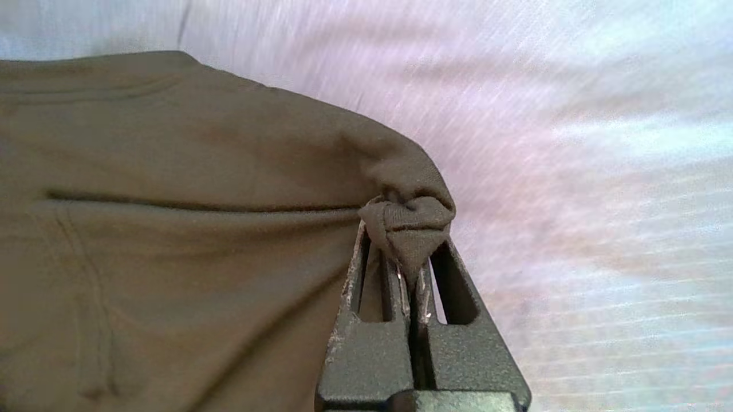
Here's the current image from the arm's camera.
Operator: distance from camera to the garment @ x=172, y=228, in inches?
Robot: 6.8 in.
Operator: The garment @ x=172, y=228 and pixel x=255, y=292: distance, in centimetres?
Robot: 5.0 cm.
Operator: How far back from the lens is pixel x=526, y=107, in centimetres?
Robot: 16.3 cm.
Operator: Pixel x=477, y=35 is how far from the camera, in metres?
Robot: 0.165 m.
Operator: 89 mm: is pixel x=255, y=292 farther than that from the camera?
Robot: Yes.
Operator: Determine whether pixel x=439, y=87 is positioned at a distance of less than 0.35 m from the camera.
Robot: Yes.
